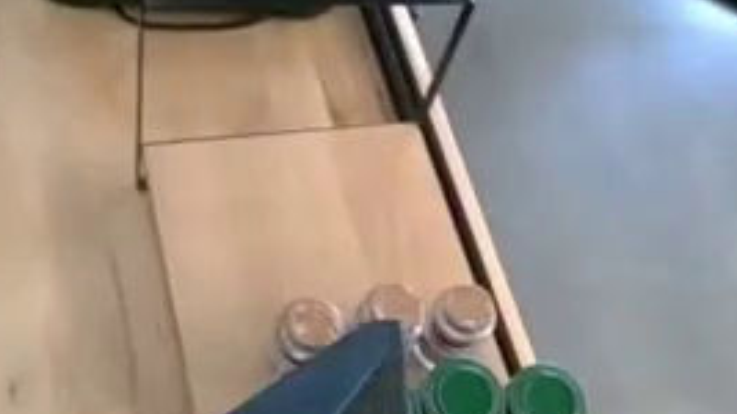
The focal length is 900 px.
From the viewpoint of this photo, point x=197, y=75 is 0.7 m away.
Along the camera's viewing axis, point x=191, y=183 is 0.6 m out.
Seen from the camera, point x=567, y=169 lies at a depth of 1.8 m.
